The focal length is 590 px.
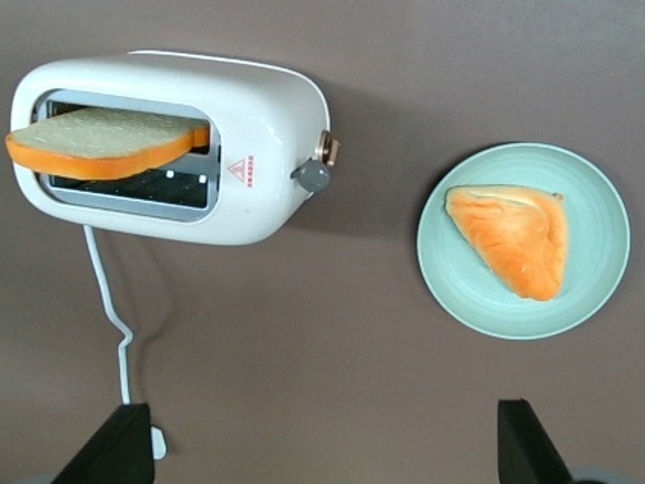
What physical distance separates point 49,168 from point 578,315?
475 millimetres

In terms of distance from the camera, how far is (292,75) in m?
0.54

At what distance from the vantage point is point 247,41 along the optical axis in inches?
21.98

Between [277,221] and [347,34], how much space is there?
205 mm

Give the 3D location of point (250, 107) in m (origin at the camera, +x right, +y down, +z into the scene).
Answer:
(-0.052, -0.097, 0.421)

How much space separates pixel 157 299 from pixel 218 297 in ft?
0.23

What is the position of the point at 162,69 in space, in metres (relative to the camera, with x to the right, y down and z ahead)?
(-0.120, -0.130, 0.441)

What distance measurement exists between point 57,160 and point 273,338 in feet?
1.14

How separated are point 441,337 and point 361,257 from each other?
0.12 meters

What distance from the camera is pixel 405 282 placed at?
0.61 meters

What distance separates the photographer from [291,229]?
615 mm

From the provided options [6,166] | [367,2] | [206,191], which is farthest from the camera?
[6,166]

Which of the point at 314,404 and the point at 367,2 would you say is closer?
the point at 367,2

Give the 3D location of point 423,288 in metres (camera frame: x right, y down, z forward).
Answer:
(0.105, 0.047, 0.607)

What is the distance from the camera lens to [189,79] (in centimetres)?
42.9

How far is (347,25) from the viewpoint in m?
0.53

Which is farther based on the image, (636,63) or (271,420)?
(271,420)

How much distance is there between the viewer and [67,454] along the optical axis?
2.542 feet

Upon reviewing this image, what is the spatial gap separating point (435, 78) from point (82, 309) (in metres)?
0.47

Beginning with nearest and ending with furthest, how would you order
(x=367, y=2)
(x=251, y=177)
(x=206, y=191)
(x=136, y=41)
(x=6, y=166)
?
(x=251, y=177) < (x=206, y=191) < (x=367, y=2) < (x=136, y=41) < (x=6, y=166)

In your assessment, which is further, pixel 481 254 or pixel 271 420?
pixel 271 420

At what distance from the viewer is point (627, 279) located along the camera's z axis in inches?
22.06

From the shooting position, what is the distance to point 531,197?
0.53 metres
